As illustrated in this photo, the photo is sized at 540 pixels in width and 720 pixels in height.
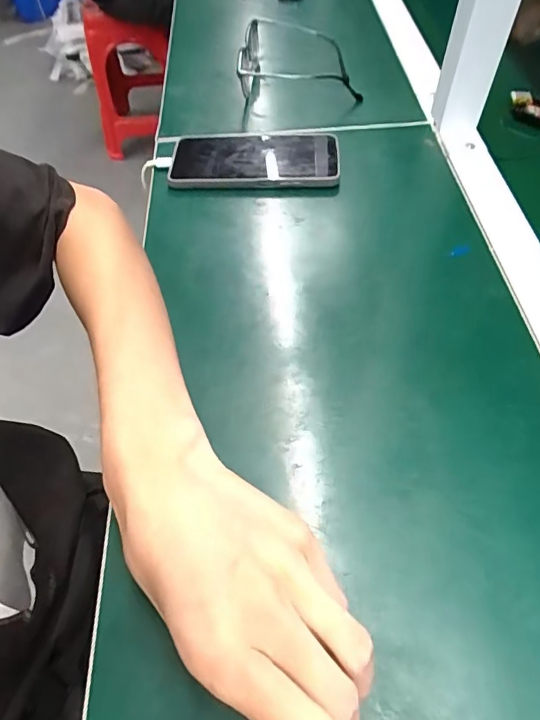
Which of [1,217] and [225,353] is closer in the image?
[1,217]

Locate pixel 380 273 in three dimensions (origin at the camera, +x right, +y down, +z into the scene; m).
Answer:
(0.094, -0.074, 0.402)

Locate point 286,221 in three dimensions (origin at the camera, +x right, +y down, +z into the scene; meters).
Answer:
(0.015, -0.126, 0.430)

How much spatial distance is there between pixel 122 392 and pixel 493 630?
23.3cm

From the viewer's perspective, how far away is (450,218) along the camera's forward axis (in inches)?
16.55

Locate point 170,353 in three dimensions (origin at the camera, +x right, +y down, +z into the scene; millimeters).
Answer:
(-63, -4, 297)

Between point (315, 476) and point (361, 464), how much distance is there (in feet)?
0.10

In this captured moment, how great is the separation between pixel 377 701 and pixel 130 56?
221.0 centimetres

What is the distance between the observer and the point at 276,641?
0.18 m

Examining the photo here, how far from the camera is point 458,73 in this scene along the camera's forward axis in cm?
40.4

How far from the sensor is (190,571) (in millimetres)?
193

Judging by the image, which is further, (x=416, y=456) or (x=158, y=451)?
(x=416, y=456)

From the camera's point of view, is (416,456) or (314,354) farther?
(314,354)

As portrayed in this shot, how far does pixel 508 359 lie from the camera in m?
0.33

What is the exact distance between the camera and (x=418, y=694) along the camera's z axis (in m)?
0.23

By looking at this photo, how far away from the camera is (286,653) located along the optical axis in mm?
177

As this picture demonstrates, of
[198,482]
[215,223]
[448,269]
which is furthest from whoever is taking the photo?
[215,223]

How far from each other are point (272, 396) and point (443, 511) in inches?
5.04

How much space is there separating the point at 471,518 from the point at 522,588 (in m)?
0.04

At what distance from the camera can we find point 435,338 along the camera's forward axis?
1.147ft

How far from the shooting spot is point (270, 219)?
43.0 cm

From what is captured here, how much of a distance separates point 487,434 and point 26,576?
308mm

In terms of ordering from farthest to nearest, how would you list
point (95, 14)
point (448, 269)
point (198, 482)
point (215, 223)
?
point (95, 14), point (215, 223), point (448, 269), point (198, 482)
